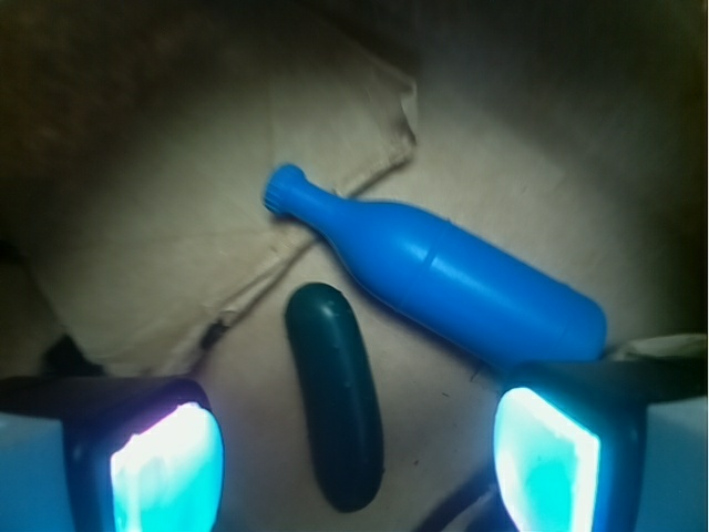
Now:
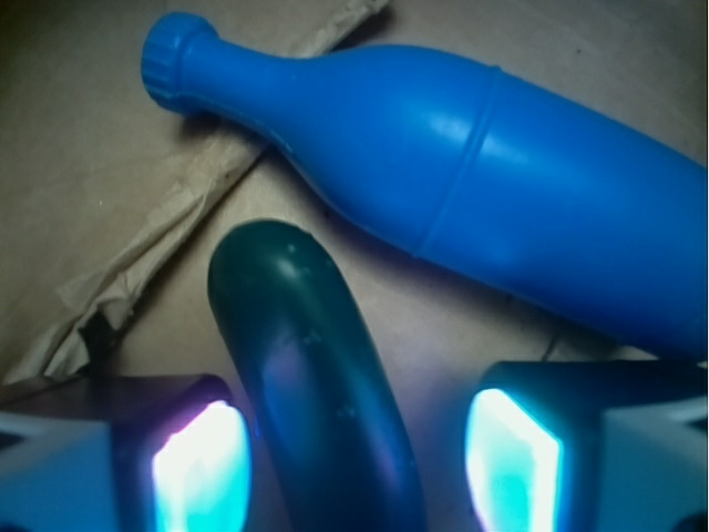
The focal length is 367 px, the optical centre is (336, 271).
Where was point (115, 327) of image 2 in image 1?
[226, 325]
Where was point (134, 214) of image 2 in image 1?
[243, 262]
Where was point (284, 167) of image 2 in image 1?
[331, 246]
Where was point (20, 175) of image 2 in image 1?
[173, 228]
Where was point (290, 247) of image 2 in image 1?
[330, 302]
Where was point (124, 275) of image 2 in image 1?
[237, 299]
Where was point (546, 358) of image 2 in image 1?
[472, 378]
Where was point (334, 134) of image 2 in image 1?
[360, 245]
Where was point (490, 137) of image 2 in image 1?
[437, 259]
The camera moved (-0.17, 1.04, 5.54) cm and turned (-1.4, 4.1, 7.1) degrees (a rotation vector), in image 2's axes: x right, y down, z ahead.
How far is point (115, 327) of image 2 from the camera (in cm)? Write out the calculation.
Match in image 1: (226, 325)
Lens distortion: small
Corrected for the turn = (226, 325) rotated by (1.4, -4.1, -7.1) degrees = (204, 332)
Disparity in x = 204 - 115 = 89 px
Pixels from centre = 204 - 336 = -132 px
Depth = (focal length * move right - pixels from centre * move ahead) / disparity = (367 * (-0.17) - (-132) * 5.54) / 89 = (-62.39 - (-731.28)) / 89 = 668.89 / 89 = 7.5 cm
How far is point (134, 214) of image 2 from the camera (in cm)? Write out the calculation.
Match in image 1: (243, 262)
Lens distortion: small
Corrected for the turn = (243, 262) rotated by (1.4, -4.1, -7.1) degrees = (214, 266)
Disparity in x = 214 - 134 = 80 px
Pixels from centre = 214 - 336 = -122 px
Depth = (focal length * move right - pixels from centre * move ahead) / disparity = (367 * (-0.17) - (-122) * 5.54) / 80 = (-62.39 - (-675.88)) / 80 = 613.49 / 80 = 7.7 cm
